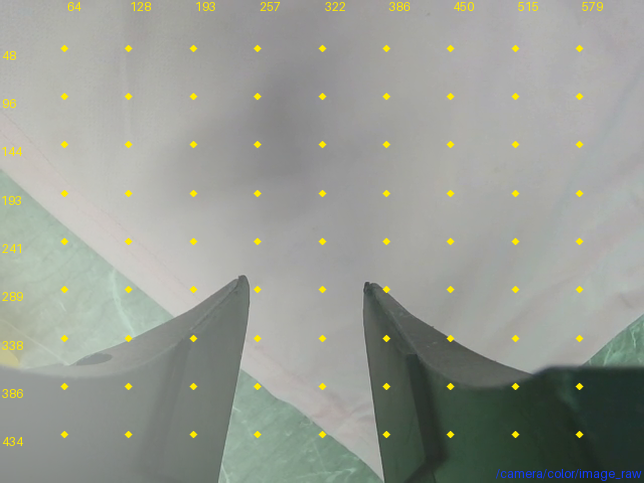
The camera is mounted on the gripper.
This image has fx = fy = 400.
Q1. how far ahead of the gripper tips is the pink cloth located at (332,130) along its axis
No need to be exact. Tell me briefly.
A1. Around 9 centimetres forward.

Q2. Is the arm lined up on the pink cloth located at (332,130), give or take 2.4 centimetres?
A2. Yes.

